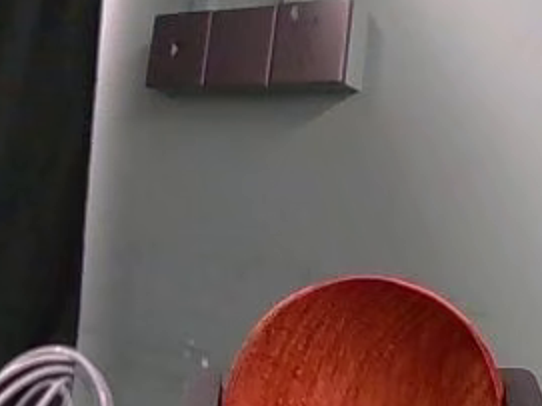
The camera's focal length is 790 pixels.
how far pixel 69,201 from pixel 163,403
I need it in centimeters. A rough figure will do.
That's roughly 24 cm.
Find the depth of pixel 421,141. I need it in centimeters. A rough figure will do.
It's about 73 cm away.
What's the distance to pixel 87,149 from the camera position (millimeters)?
Its depth is about 883 mm.
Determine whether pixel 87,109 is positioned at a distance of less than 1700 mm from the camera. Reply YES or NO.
YES
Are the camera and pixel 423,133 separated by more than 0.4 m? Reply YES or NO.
YES
